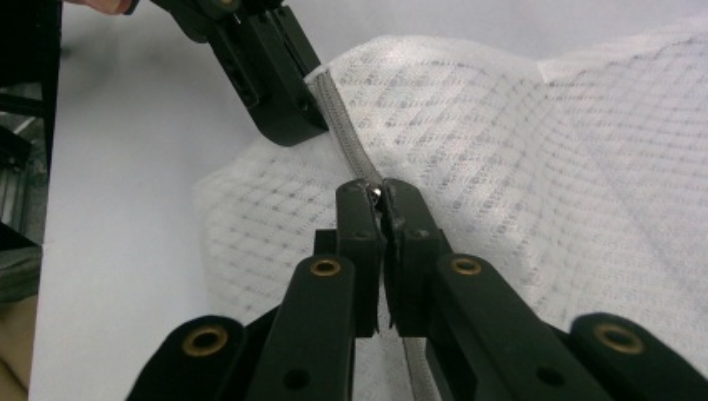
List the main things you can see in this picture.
In view are black gripper jaws, a second black gripper tool, a grey zipper, white mesh fabric and a white table surface.
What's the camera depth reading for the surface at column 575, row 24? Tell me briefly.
Around 180mm.
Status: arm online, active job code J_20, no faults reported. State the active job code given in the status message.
The active job code is J_20.
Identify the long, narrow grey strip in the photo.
The long, narrow grey strip is a zipper.
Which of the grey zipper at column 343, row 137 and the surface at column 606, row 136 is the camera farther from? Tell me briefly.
Farther: the surface at column 606, row 136
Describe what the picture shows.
Black gripper jaws hold a grey zipper on a piece of white mesh fabric over a white surface, while another black tool is at the zipper's end.
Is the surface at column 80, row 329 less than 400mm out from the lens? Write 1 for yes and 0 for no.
1
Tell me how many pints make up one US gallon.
One US gallon is made up of 8 US pints.
